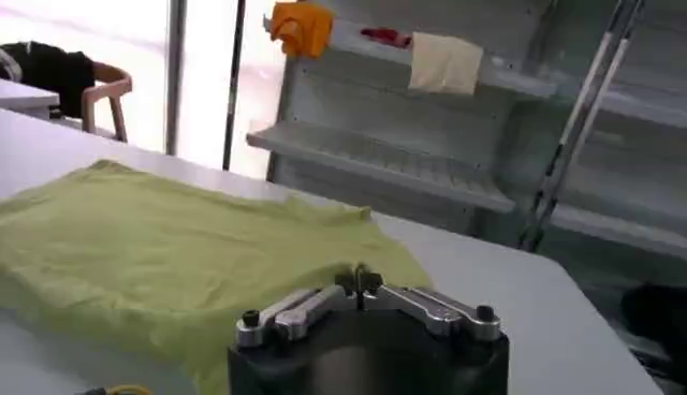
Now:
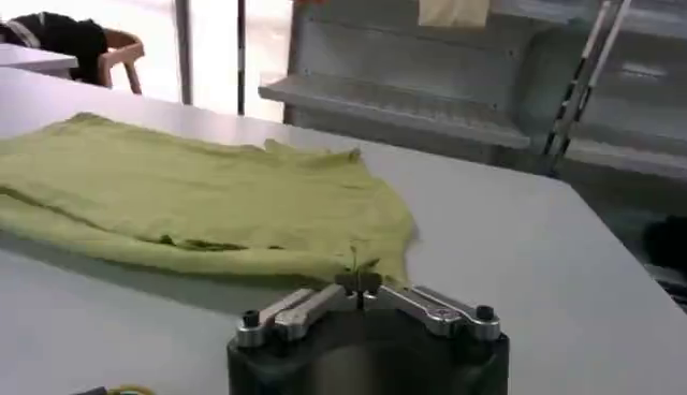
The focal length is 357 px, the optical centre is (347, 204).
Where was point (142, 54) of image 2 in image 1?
[129, 90]
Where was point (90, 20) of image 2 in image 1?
[80, 53]
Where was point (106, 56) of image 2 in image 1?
[92, 90]
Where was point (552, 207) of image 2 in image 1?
[547, 291]
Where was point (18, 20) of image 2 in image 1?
[4, 49]
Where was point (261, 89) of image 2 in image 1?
[249, 136]
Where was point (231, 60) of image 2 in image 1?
[221, 104]
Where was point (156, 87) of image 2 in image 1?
[140, 123]
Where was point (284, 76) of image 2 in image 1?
[273, 125]
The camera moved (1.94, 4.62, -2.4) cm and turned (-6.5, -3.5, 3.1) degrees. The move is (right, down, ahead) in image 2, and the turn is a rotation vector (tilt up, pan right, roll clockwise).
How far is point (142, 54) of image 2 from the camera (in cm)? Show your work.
Match in image 1: (129, 90)
Lens distortion: small
Corrected for the turn = (129, 90) rotated by (6.5, 3.5, -3.1) degrees = (143, 60)
Parallax in y = 60 − 54 = 6 px, too small to triangulate
Depth ≈ 162.7 cm
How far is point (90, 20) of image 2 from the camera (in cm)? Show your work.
Match in image 1: (80, 53)
Lens distortion: small
Corrected for the turn = (80, 53) rotated by (6.5, 3.5, -3.1) degrees = (91, 25)
Parallax in y = 25 − 20 = 5 px, too small to triangulate
Depth ≈ 169.2 cm
